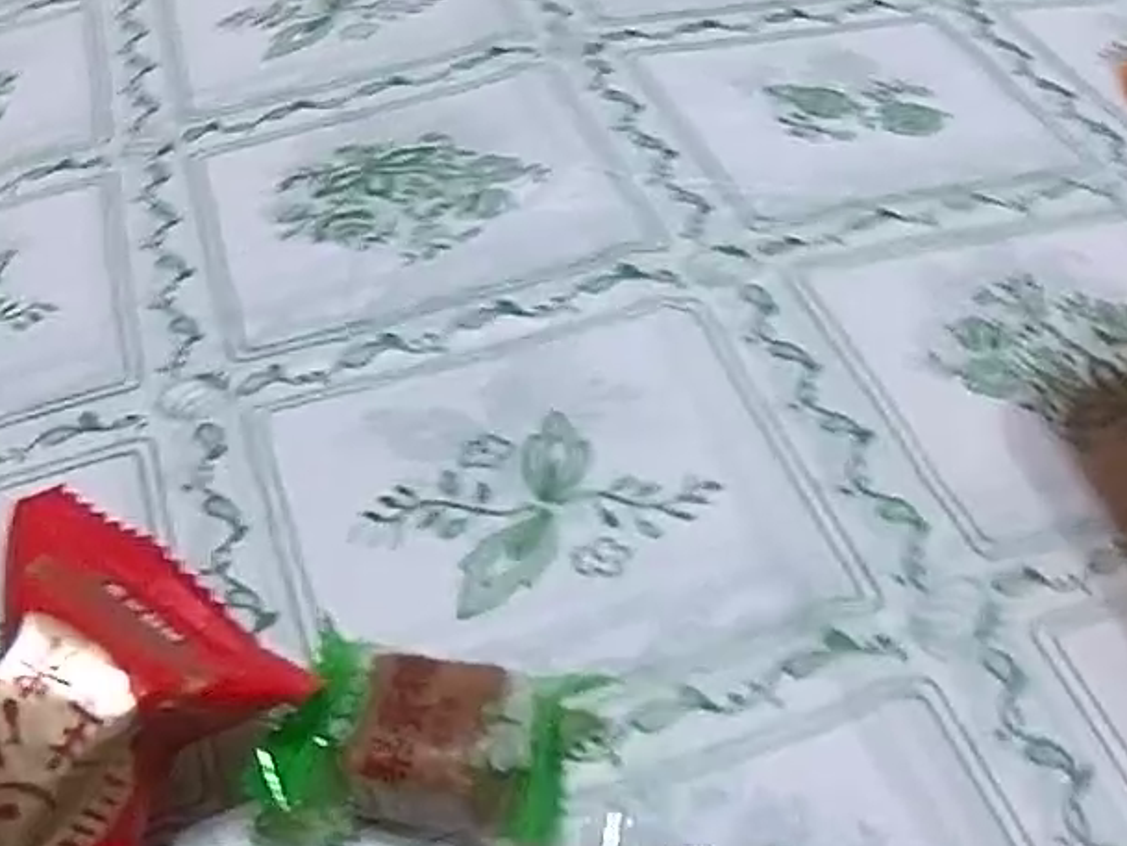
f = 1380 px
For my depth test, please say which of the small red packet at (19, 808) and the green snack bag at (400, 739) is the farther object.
The green snack bag is more distant.

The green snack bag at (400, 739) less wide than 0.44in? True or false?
false

